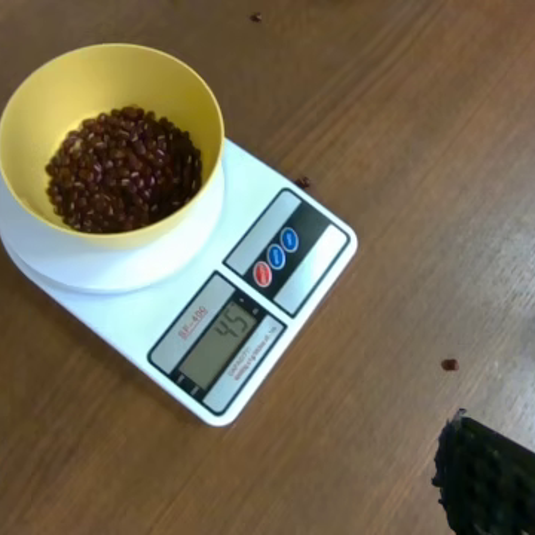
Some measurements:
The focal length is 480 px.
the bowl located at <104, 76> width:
11.7 centimetres
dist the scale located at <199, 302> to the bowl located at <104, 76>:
14.7 centimetres
